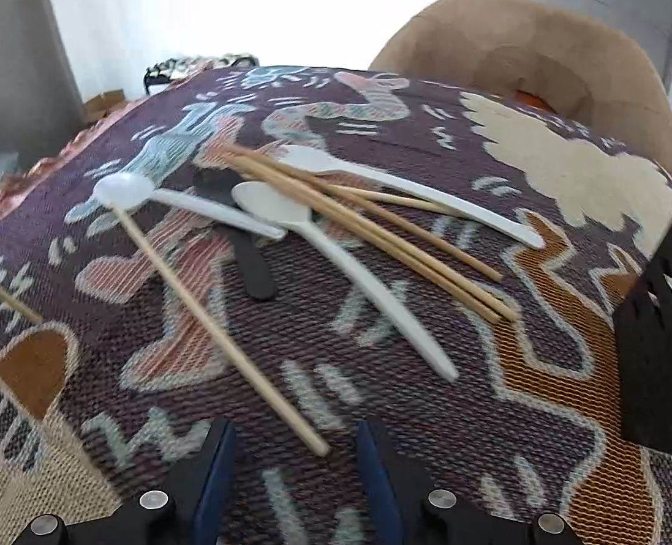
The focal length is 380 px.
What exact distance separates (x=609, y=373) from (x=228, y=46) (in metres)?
2.087

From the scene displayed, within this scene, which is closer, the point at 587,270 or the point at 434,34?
the point at 587,270

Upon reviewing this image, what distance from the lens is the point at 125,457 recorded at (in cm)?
10.8

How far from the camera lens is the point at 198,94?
405 mm

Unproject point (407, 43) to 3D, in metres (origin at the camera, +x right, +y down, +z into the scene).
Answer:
(0.131, -0.397, 0.554)

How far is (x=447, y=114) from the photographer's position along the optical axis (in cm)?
33.3

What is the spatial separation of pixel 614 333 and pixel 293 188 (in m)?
0.190

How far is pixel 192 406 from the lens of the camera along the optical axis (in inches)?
4.89

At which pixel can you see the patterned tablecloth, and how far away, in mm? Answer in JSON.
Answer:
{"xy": [477, 447], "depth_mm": 114}

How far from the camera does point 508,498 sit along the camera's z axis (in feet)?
0.328

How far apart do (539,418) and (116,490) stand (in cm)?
15.9

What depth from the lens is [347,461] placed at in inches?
4.40

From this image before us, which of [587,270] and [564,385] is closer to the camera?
[564,385]

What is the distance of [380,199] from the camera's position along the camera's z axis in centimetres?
21.4

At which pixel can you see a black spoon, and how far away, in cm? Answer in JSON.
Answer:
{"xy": [249, 254], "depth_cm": 18.1}

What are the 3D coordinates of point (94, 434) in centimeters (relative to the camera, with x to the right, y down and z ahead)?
(-9.2, 5.9, 11.3)

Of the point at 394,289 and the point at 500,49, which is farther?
the point at 500,49

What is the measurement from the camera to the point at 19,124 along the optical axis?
1652 millimetres

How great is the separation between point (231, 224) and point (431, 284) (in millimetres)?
108
